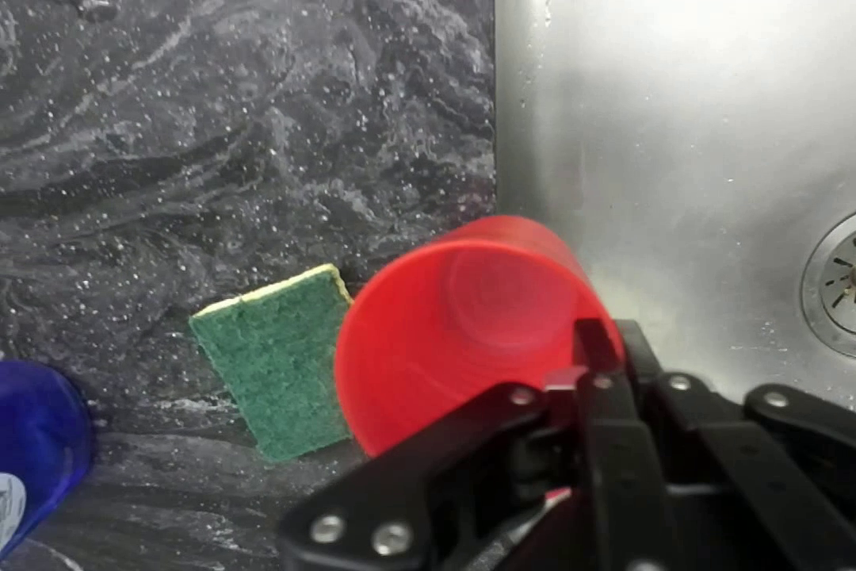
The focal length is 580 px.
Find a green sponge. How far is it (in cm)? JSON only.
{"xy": [277, 365], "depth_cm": 26.4}
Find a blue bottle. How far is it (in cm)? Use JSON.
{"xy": [40, 444], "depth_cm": 26.9}
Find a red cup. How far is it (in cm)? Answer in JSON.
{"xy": [475, 316], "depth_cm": 23.4}
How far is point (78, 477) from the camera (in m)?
0.300
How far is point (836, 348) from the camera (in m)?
0.417
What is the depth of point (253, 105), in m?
0.239
